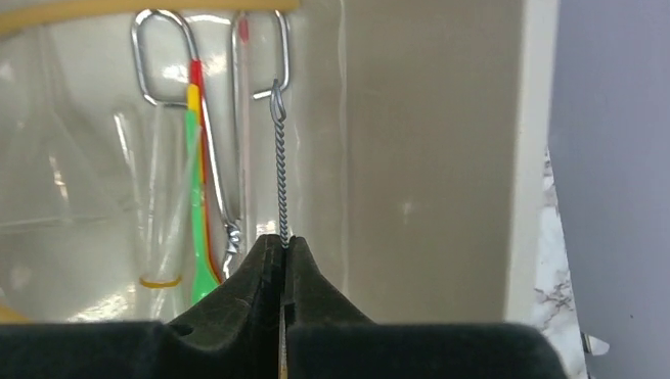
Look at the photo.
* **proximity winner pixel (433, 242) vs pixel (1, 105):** pixel (433, 242)
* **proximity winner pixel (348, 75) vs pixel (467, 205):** pixel (467, 205)
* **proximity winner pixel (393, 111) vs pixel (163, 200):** pixel (393, 111)
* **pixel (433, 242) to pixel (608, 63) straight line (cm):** 21.2
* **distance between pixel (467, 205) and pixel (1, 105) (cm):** 20.4
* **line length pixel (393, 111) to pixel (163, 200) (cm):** 12.6
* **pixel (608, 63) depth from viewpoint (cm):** 28.9
